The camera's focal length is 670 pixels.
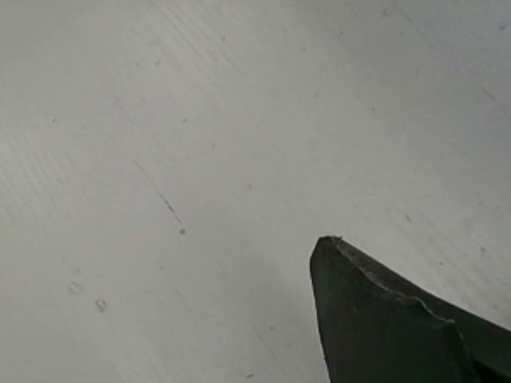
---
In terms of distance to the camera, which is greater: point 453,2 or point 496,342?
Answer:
Point 453,2.
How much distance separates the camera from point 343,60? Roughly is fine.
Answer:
30 cm.
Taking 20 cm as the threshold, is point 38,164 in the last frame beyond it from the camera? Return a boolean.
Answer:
True
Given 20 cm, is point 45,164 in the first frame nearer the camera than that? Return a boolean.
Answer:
False
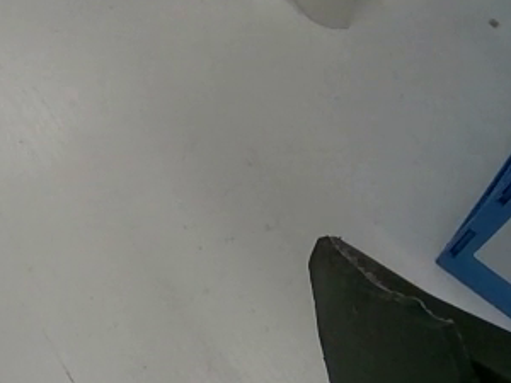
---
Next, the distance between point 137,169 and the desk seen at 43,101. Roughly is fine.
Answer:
8 cm.
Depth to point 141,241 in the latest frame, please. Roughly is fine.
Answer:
35 cm.
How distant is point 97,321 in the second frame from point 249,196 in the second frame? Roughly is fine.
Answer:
11 cm.
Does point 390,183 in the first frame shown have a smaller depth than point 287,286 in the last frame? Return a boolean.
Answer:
True
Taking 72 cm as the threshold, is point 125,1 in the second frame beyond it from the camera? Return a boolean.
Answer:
False
